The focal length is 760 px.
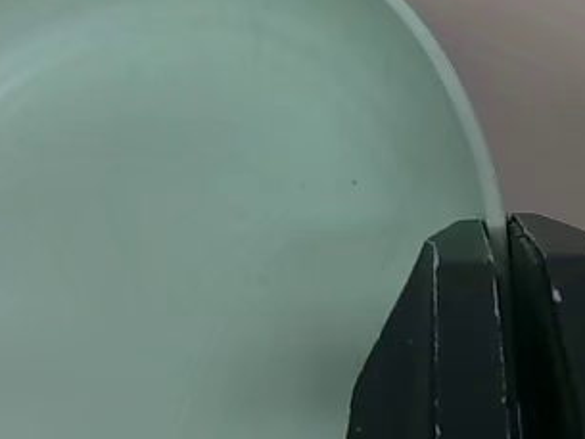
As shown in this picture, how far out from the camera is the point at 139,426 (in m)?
0.139

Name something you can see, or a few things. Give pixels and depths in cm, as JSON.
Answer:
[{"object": "mint green plate", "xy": [87, 278], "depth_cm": 16.0}]

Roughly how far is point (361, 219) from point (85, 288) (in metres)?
0.063

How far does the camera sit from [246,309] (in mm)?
136

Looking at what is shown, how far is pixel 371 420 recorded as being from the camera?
0.219ft

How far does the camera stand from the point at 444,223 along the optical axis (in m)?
0.115

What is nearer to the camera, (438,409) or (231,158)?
(438,409)

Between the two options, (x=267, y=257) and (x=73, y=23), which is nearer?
(x=267, y=257)

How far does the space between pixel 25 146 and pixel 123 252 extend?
4.6 centimetres

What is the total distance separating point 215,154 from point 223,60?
2.0 centimetres

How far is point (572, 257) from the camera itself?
7.8cm

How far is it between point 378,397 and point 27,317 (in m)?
0.115

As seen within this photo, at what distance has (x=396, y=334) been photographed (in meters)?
0.074

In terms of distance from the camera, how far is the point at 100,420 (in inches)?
5.67

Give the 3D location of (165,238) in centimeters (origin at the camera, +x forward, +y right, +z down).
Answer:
(15.1, -2.4, 0.4)

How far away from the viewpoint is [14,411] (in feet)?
0.517

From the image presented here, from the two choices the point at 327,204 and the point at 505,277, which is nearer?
the point at 505,277

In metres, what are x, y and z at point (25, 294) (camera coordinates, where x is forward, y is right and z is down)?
(0.168, -0.055, 0.015)
